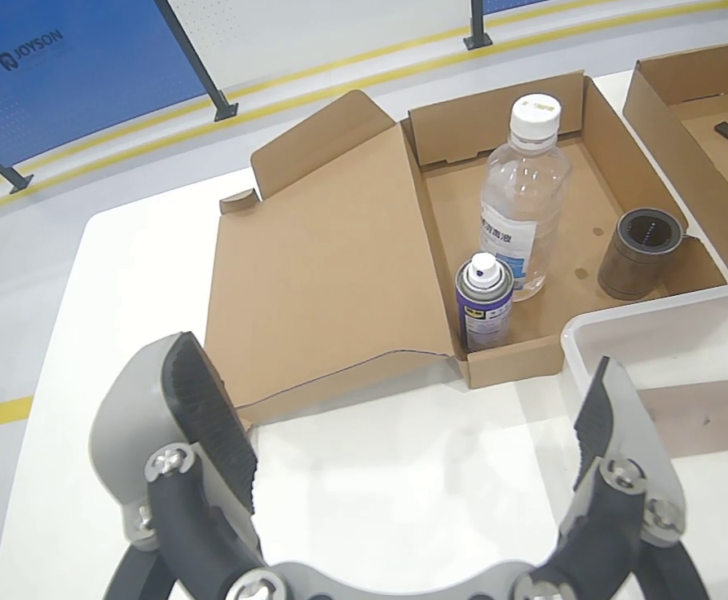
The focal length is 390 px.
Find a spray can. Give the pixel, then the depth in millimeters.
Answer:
[485, 302], 285 millimeters

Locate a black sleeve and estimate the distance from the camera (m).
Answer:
[639, 253], 0.297 m

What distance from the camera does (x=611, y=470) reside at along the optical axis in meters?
0.076

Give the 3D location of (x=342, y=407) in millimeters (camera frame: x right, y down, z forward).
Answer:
(-20, 102, 367)

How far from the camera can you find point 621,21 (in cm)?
200.8

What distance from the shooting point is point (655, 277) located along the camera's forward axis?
316 millimetres

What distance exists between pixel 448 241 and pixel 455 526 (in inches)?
11.29

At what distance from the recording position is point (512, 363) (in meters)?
0.302

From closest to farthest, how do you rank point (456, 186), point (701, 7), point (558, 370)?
point (558, 370) → point (456, 186) → point (701, 7)

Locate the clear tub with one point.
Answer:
(703, 299)

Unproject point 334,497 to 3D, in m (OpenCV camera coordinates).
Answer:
(-0.026, 0.170, 0.324)

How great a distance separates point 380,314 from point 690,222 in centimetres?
33.7

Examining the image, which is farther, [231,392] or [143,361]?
[231,392]

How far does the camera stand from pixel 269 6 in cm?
210.2

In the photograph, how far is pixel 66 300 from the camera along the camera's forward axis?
0.562 metres

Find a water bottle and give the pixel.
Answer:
(526, 191)

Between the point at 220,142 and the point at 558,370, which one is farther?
the point at 220,142

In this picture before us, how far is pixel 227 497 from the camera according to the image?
0.089 metres

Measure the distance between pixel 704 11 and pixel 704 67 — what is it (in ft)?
7.934

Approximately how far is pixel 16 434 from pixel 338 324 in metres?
1.831

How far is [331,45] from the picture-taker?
7.466 ft
